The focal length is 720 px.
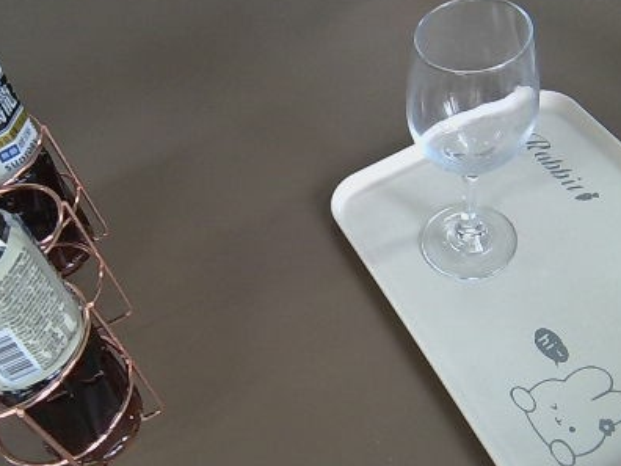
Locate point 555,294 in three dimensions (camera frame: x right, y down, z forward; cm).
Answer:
(17.3, 4.4, 52.2)

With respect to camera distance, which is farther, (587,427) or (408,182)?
(408,182)

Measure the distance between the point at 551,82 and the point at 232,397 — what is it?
1.262 ft

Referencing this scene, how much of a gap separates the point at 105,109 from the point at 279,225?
9.95 inches

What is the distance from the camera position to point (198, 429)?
0.506 m

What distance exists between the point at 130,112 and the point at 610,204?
44.7cm

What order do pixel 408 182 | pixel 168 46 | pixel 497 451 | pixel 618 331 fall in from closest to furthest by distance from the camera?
pixel 497 451 → pixel 618 331 → pixel 408 182 → pixel 168 46

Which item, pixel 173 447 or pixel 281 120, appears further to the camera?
pixel 281 120

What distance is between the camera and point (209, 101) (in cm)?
71.0

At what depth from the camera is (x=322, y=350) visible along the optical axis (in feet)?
1.731

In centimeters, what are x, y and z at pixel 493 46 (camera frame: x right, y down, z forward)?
(10.4, -10.7, 42.7)

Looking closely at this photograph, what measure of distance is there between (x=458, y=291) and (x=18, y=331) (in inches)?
12.52

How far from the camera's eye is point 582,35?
2.207 ft

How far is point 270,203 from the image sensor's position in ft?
2.033

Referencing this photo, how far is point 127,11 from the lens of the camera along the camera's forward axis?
0.825m

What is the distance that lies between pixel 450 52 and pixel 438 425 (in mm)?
237

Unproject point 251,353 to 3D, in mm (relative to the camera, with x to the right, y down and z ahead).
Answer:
(-44, 90, 535)

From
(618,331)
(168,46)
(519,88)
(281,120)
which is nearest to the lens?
(519,88)

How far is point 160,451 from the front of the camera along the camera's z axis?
1.643ft

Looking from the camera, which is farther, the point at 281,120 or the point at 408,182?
the point at 281,120

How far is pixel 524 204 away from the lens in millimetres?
573

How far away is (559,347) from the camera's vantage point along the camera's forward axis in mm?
498

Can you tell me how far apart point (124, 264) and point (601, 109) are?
0.417 meters
